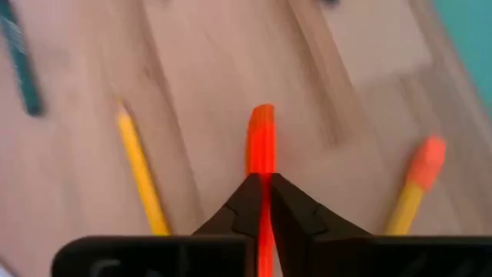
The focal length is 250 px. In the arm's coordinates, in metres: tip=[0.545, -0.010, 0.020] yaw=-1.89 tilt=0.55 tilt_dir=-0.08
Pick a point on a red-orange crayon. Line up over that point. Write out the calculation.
Red-orange crayon: at (260, 139)
Spot straight below the gripper: (270, 182)
Gap right in the image: about -0.004 m
Gap up in the image: about 0.021 m
Image right, in the arm's axes = (cos(yaw), sin(yaw)) = (cos(-1.89), sin(-1.89)) = (-0.314, -0.949)
Image up, in the arm's axes = (-sin(yaw), cos(yaw)) = (0.949, -0.314)
Move = gap right * image right + gap up * image up = -0.004 * (-0.314, -0.949) + 0.021 * (0.949, -0.314) = (0.021, -0.003) m
Target = tip + move = (0.545, -0.010) + (0.021, -0.003) = (0.566, -0.013) m
Distance to move = sqrt(0.021^2 + (-0.003)^2) = 0.021 m
Lined up to begin with (within 0.02 m)? 0.021 >= 0.02, so no
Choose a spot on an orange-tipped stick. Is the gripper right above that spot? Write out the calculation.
Orange-tipped stick: at (418, 181)
Spot straight below the gripper: (270, 182)
Gap right in the image: about 0.068 m
Gap up in the image: about 0.000 m
Image right, in the arm's axes = (cos(yaw), sin(yaw)) = (cos(-1.89), sin(-1.89)) = (-0.314, -0.949)
Image up, in the arm's axes = (-sin(yaw), cos(yaw)) = (0.949, -0.314)
Move = gap right * image right + gap up * image up = 0.068 * (-0.314, -0.949) + 0.000 * (0.949, -0.314) = (-0.021, -0.065) m
Target = tip + move = (0.545, -0.010) + (-0.021, -0.065) = (0.524, -0.075) m
Distance to move = sqrt((-0.021)^2 + (-0.065)^2) = 0.068 m
Lined up (within 0.02 m)? 0.068 >= 0.02, so no
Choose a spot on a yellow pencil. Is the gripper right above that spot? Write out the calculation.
Yellow pencil: at (142, 173)
Spot straight below the gripper: (270, 182)
Gap right in the image: about -0.068 m
Gap up in the image: about 0.005 m
Image right, in the arm's axes = (cos(yaw), sin(yaw)) = (cos(-1.89), sin(-1.89)) = (-0.314, -0.949)
Image up, in the arm's axes = (-sin(yaw), cos(yaw)) = (0.949, -0.314)
Move = gap right * image right + gap up * image up = -0.068 * (-0.314, -0.949) + 0.005 * (0.949, -0.314) = (0.026, 0.063) m
Target = tip + move = (0.545, -0.010) + (0.026, 0.063) = (0.571, 0.053) m
Distance to move = sqrt(0.026^2 + 0.063^2) = 0.068 m
Lined up (within 0.02 m)? 0.068 >= 0.02, so no
